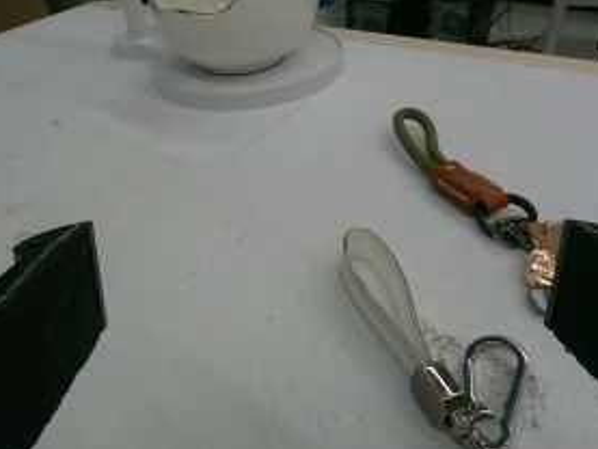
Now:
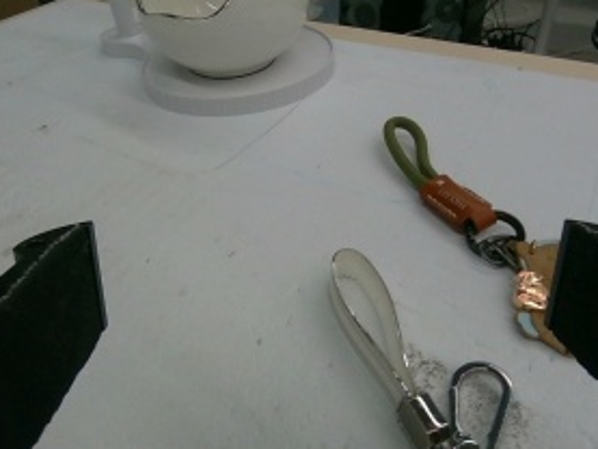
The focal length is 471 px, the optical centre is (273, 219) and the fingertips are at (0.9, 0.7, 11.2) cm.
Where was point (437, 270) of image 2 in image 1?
[448, 251]
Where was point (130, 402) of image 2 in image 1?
[141, 376]
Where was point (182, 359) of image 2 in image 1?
[193, 335]
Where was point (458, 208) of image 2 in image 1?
[469, 191]
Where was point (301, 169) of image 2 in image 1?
[311, 158]
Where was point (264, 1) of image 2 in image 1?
out of view
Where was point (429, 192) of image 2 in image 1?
[439, 177]
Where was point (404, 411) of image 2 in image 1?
[419, 380]
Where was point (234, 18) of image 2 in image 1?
[244, 13]
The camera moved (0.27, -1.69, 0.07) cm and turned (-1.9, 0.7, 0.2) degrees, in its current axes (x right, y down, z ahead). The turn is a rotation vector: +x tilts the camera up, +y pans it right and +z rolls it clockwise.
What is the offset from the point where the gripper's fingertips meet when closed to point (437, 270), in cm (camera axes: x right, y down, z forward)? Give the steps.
In image 1: (448, 251)
Lens distortion: small
Corrected for the turn = (448, 251) rotated by (1.9, -0.7, -0.2) degrees = (441, 235)
Disparity in y = 235 − 270 = -35 px
Pixels from centre = 235 − 219 = 16 px
Depth = (focal length × move down − pixels from centre × move ahead) / disparity = (471 × (-1.69) − 16 × 0.07) / (-35) = (-795.99 − 1.12) / (-35) = -797.11 / (-35) = 22.8 cm
Right of the camera = (x − centre x) × depth / focal length = (437 − 273) × 22.8 / 471 = 7.9 cm
Down from the camera = (y − centre y) × depth / focal length = (270 − 219) × 22.8 / 471 = 2.5 cm
Offset = (right, down, depth) − fingertips = (7.9, 2.5, 22.8) − (0.9, 0.7, 11.2) = (7.0, 1.8, 11.6) cm
Would closing now pinch that exact spot? no
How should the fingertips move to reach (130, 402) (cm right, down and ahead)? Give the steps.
In image 1: (141, 376)
Lens distortion: small
Corrected for the turn = (141, 376) rotated by (1.9, -0.7, -0.2) degrees = (137, 360)
Disparity in y = 360 − 402 = -42 px
Pixels from centre = 360 − 219 = 141 px
Depth = (focal length × move down − pixels from centre × move ahead) / disparity = (471 × (-1.69) − 141 × 0.07) / (-42) = (-795.99 − 9.87) / (-42) = -805.86 / (-42) = 19.2 cm
Right of the camera = (x − centre x) × depth / focal length = (130 − 273) × 19.2 / 471 = -5.8 cm
Down from the camera = (y − centre y) × depth / focal length = (402 − 219) × 19.2 / 471 = 7.5 cm
Offset = (right, down, depth) − fingertips = (-5.8, 7.5, 19.2) − (0.9, 0.7, 11.2) = (-6.7, 6.8, 8.0) cm
Would closing now pinch that exact spot? no
